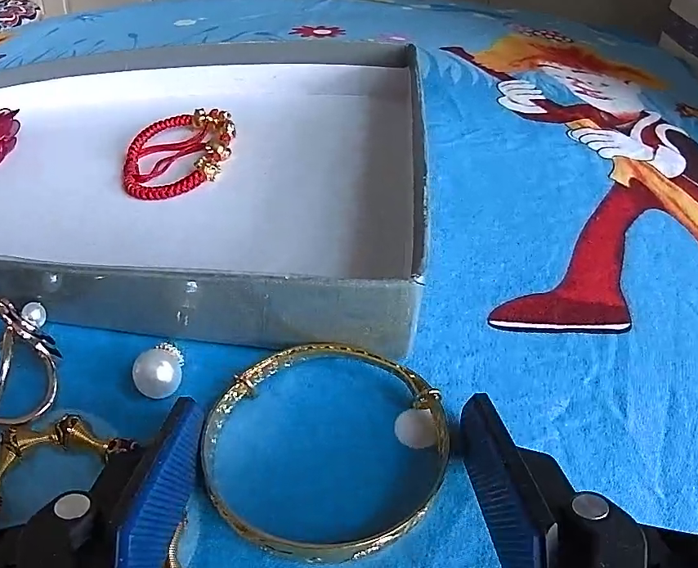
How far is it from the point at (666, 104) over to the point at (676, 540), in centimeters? Straight line: 33.3 centimeters.
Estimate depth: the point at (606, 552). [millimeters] Somewhere near 61 millimeters.
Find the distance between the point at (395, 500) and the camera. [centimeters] Somewhere near 11.3 centimeters.
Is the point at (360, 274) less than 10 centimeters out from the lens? nope
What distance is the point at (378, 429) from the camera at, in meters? I'd say 0.127 meters.
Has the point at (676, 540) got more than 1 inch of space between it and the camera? yep
